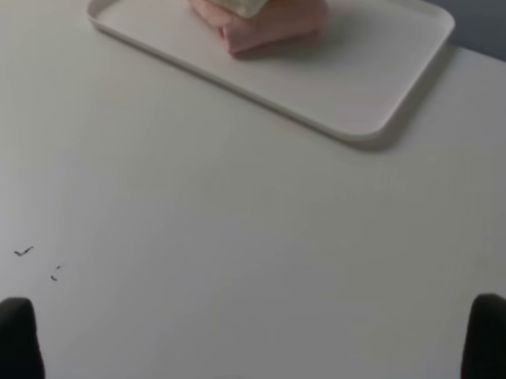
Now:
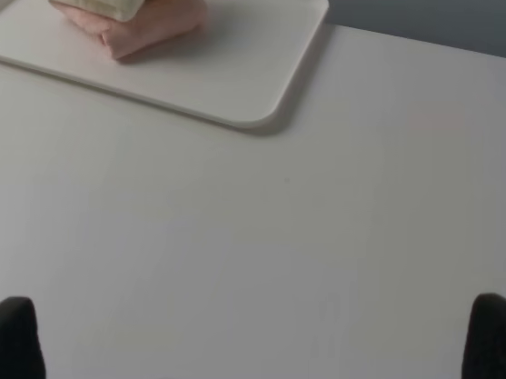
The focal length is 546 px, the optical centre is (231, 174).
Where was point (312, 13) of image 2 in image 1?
[436, 31]
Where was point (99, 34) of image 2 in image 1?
[220, 26]
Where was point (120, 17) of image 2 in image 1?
[243, 13]
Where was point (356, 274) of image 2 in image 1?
[447, 312]
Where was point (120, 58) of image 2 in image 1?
[236, 53]
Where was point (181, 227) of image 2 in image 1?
[272, 229]
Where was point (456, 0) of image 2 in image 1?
out of view
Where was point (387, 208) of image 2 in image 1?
[490, 249]
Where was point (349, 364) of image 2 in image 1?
out of view
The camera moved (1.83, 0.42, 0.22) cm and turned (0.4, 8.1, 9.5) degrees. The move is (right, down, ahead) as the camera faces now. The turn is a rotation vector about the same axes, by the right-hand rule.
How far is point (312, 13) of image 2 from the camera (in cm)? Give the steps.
Match in image 1: (436, 31)
Lens distortion: small
Without the rotation = (436, 31) rotated by (-0.4, -8.1, -9.5) degrees = (327, 16)
Disparity in x = 327 - 312 = 15 px
Pixels from centre = 327 - 231 = 96 px
Depth = (focal length × move right - pixels from centre × move ahead) / disparity = (546 × 1.83 - 96 × 0.22) / 15 = (999.18 - 21.12) / 15 = 978.06 / 15 = 65.2 cm
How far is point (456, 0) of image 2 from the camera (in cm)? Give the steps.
Match in image 1: out of view, so can't triangulate
Depth by eye ≈ 70.0 cm
